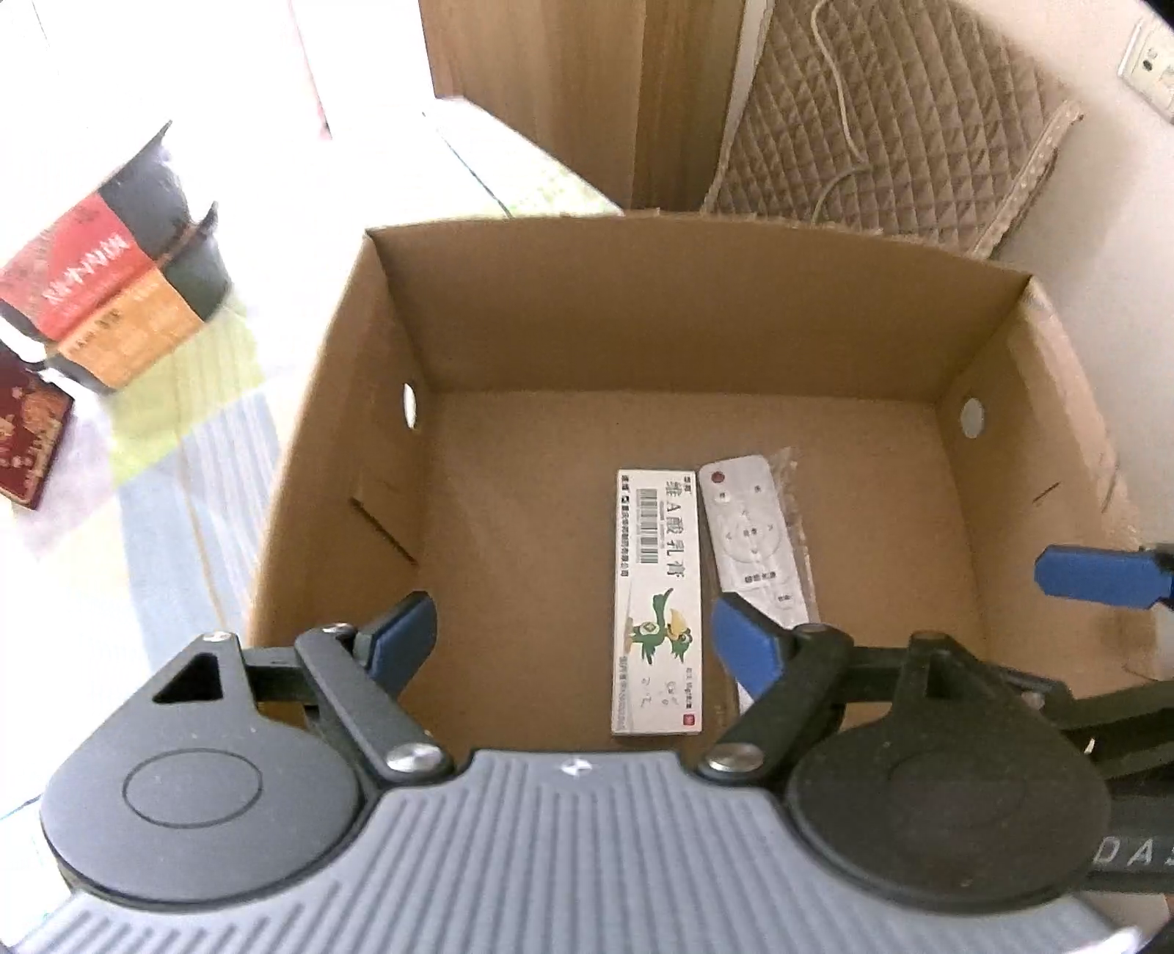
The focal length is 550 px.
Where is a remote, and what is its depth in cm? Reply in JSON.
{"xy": [748, 528], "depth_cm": 26.4}
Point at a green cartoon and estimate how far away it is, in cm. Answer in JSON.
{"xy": [650, 634], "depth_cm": 23.0}
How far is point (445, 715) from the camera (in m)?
0.237
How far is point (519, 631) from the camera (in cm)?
25.7
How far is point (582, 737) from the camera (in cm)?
23.2
